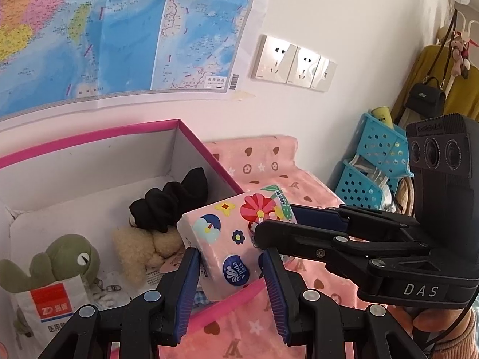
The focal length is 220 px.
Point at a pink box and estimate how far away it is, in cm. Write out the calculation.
Location: (220, 229)
Opposite edges: (226, 199), (259, 278)
Apparent span = √((259 - 226)² + (278 - 199)²) = 86 px
Actual span ≈ 5.0 cm
Distance from the camera = focal length × actual span / apparent span = 220 × 5.0 / 86 = 12.8 cm
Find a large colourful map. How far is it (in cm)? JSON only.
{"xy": [133, 16], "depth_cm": 18.4}
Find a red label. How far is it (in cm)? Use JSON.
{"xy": [56, 300], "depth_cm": 13.3}
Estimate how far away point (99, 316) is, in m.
0.06
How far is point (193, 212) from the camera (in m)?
0.12
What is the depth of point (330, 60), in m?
0.42
